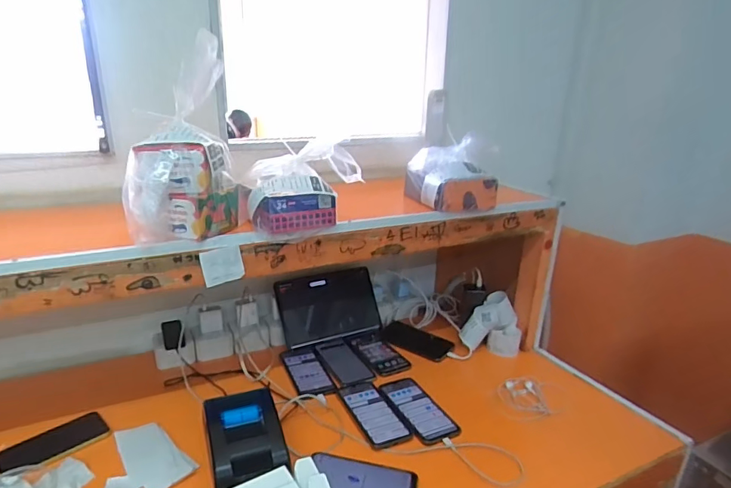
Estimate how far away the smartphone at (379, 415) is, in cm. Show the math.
Edge pixels: (355, 384), (395, 444)
Real size parallel to the image plane ~ 13.3 cm
Apparent size = sqrt((395 - 355)**2 + (444 - 384)**2) = 72 px
Focal length ~ 480 px
Depth = focal length * real size / apparent size = 480 * 13.3 / 72 = 88.7 cm
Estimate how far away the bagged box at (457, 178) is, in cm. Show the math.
Edge pixels: (405, 181), (498, 181)
Real size parallel to the image plane ~ 18.3 cm
Apparent size = 498 - 405 = 93 px
Depth = focal length * real size / apparent size = 480 * 18.3 / 93 = 94.5 cm
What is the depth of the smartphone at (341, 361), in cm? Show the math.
Edge pixels: (315, 347), (375, 377)
Real size parallel to the image plane ~ 14.4 cm
Apparent size = sqrt((375 - 315)**2 + (377 - 347)**2) = 67 px
Depth = focal length * real size / apparent size = 480 * 14.4 / 67 = 103.2 cm
